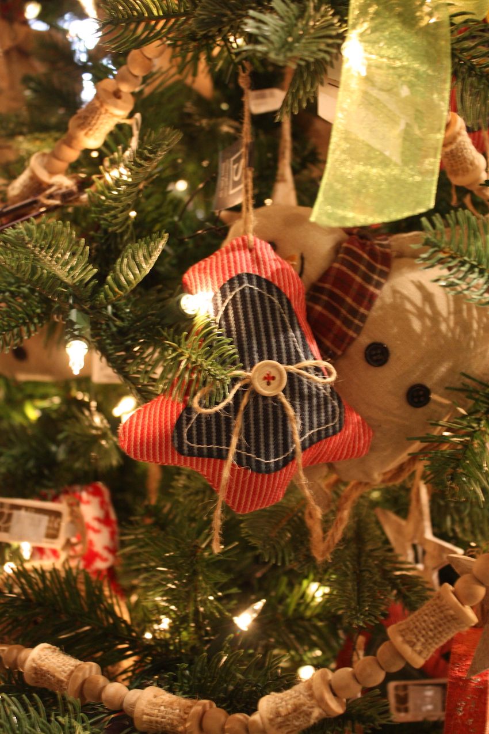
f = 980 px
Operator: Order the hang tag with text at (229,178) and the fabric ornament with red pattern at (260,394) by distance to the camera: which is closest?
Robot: the fabric ornament with red pattern
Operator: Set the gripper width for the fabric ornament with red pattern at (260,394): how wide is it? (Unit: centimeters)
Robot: 11.3 cm
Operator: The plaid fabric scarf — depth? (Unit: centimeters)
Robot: 43.8 cm
